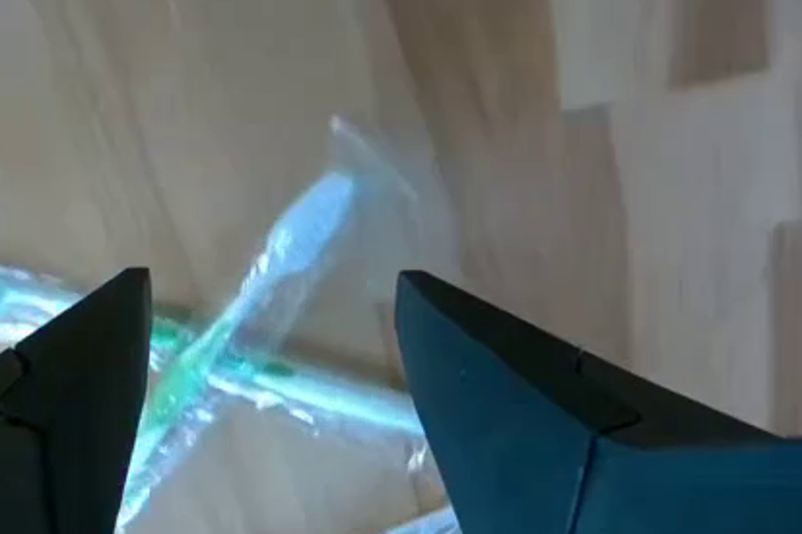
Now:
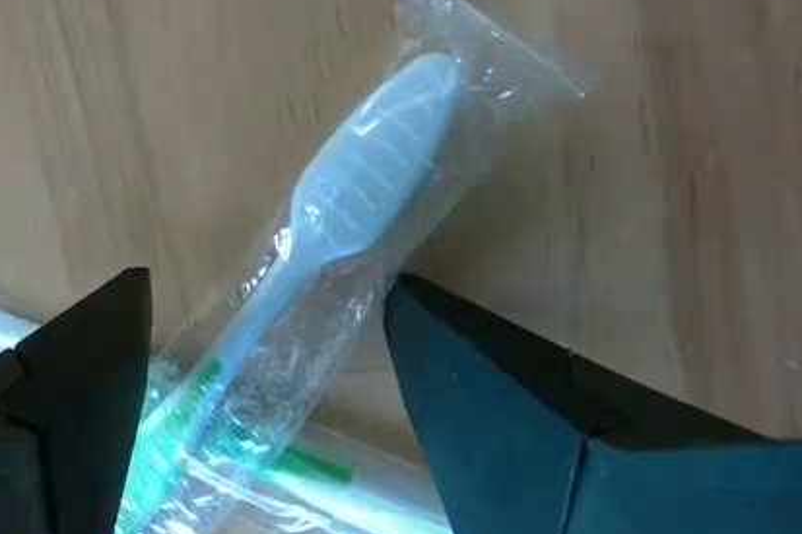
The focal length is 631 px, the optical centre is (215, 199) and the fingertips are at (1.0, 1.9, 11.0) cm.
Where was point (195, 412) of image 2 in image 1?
[213, 348]
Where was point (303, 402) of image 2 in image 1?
[277, 339]
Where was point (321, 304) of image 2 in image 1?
[283, 291]
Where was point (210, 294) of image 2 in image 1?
[218, 287]
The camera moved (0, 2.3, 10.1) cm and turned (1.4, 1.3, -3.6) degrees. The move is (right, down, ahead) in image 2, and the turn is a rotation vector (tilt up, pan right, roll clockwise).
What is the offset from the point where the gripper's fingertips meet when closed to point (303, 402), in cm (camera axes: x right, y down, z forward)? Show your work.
Match in image 1: (277, 339)
Lens distortion: too large to triangulate
Depth by eye: about 9.2 cm
Right of the camera = (x - centre x) * depth / focal length = (303 - 215) * 9.2 / 631 = 1.3 cm
Down from the camera = (y - centre y) * depth / focal length = (402 - 199) * 9.2 / 631 = 3.0 cm
Offset = (right, down, depth) - fingertips = (1.3, 3.0, 9.2) - (1.0, 1.9, 11.0) = (0.3, 1.1, -1.8) cm
Is that point where the fingertips would close? yes
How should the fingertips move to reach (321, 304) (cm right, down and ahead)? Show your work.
Match in image 1: (283, 291)
Lens distortion: small
Without the rotation = (283, 291) rotated by (-1.4, -1.3, 3.6) degrees = (262, 310)
Shift in x = 262 - 321 = -59 px
Pixels from centre = 262 - 215 = 47 px
Depth = (focal length * move right - pixels from centre * move ahead) / shift = (631 * 0 - 47 * 10.1) / (-59) = (0 - 474.7) / (-59) = -474.7 / (-59) = 8.0 cm
Right of the camera = (x - centre x) * depth / focal length = (321 - 215) * 8.0 / 631 = 1.3 cm
Down from the camera = (y - centre y) * depth / focal length = (304 - 199) * 8.0 / 631 = 1.3 cm
Offset = (right, down, depth) - fingertips = (1.3, 1.3, 8.0) - (1.0, 1.9, 11.0) = (0.3, -0.6, -3.0) cm
Is that point where the fingertips would close? maybe
